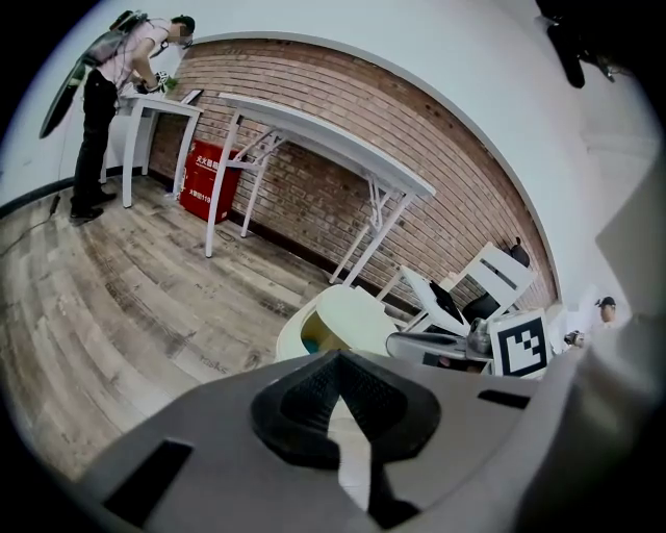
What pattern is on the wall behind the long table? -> Reddish-brown bricks
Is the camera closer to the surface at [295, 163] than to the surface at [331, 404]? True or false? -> false
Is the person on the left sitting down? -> No, the person is standing.
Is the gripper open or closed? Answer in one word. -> Open
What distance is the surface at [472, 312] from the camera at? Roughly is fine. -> 99 cm
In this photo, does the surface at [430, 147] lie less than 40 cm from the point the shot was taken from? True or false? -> false
